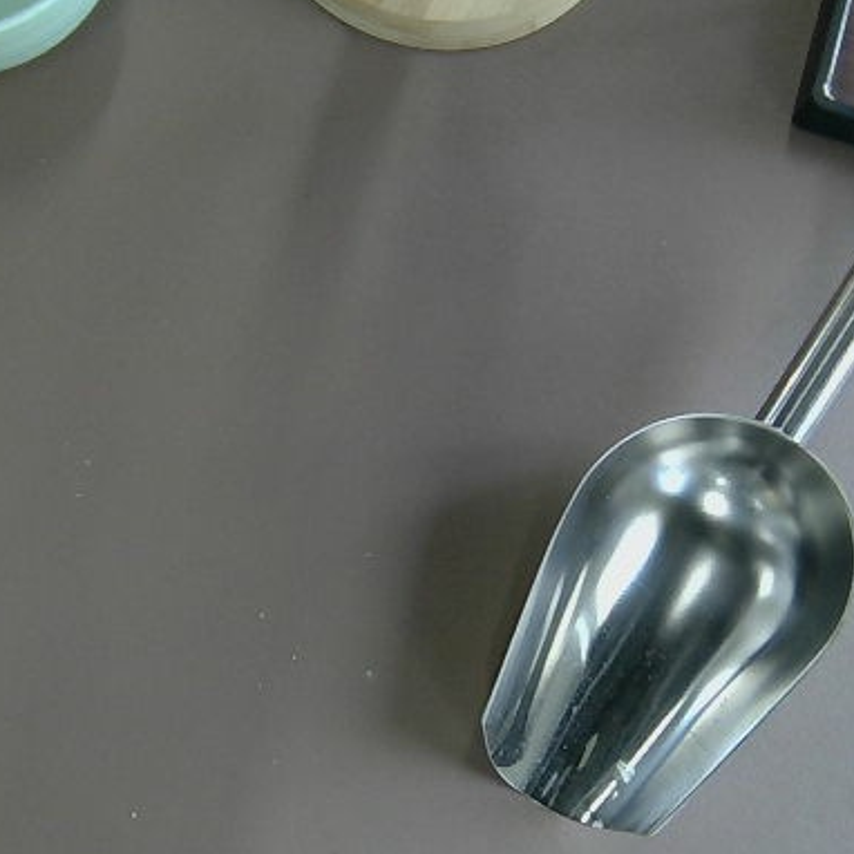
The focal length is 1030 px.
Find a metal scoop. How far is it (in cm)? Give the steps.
Pixel: (694, 584)
Edges: (576, 818), (850, 270)
Apparent size = √((850 − 576)² + (818 − 270)²) = 613 px
True size ≈ 20.7 cm
Distance from the camera = focal length × true size ÷ apparent size = 1030 × 20.7 ÷ 613 = 34.8 cm
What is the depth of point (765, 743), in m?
0.371
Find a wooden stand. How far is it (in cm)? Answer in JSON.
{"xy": [439, 14], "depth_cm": 39.1}
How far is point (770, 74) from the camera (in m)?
0.408
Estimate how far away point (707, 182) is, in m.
0.400
